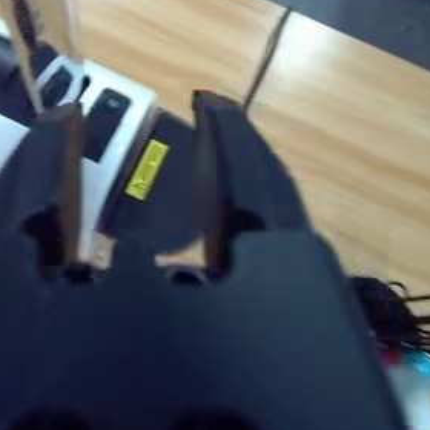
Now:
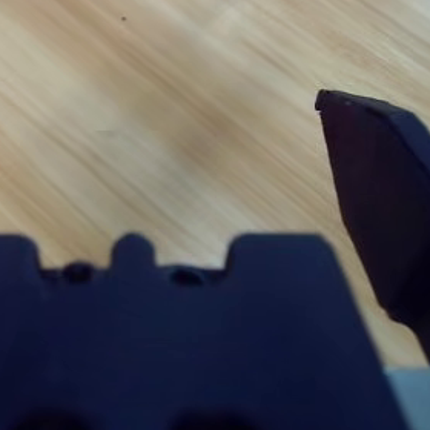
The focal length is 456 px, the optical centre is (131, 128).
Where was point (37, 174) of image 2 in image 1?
out of view
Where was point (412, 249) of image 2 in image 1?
on the gripper
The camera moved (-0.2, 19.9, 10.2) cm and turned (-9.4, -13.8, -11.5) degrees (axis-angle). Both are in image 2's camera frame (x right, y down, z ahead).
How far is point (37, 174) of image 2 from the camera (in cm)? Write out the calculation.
Match in image 1: out of view, so can't triangulate
Depth by eye ≈ 32.6 cm
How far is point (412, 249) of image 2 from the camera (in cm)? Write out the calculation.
Match in image 1: it moves with the camera, so can't triangulate
Depth by eye ≈ 8.0 cm
